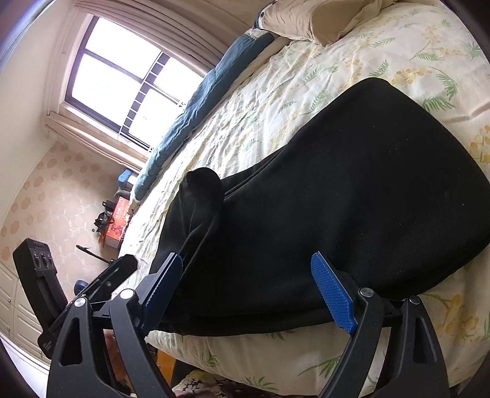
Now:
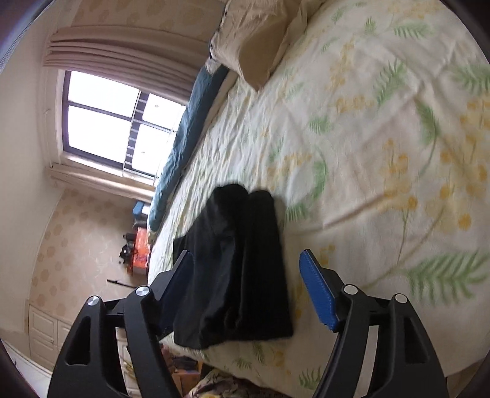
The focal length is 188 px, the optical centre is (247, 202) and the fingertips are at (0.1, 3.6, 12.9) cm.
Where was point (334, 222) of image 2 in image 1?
[478, 111]
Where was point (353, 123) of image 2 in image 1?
[460, 61]
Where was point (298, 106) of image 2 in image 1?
[394, 48]
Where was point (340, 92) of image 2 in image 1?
[439, 45]
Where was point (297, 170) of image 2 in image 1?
[420, 77]
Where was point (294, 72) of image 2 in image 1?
[376, 34]
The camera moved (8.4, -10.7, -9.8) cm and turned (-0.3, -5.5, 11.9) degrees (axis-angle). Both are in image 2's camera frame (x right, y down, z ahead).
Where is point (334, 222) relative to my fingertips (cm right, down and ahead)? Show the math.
In image 1: (478, 111)
Lens distortion: too large to triangulate
Estimated depth ≈ 11.7 cm
Right of the camera ≈ 5.9 cm
Down from the camera ≈ 1.3 cm
Offset = (right, down, depth) - fingertips = (5.9, 1.3, 11.7) - (0.1, 3.6, 12.9) = (5.8, -2.3, -1.2) cm
Between the fingers? no
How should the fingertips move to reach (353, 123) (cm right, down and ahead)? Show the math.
In image 1: (460, 61)
Lens distortion: too large to triangulate
Estimated depth ≈ 11.2 cm
Right of the camera ≈ 7.7 cm
Down from the camera ≈ -5.7 cm
Offset = (right, down, depth) - fingertips = (7.7, -5.7, 11.2) - (0.1, 3.6, 12.9) = (7.6, -9.3, -1.7) cm
Between the fingers? no
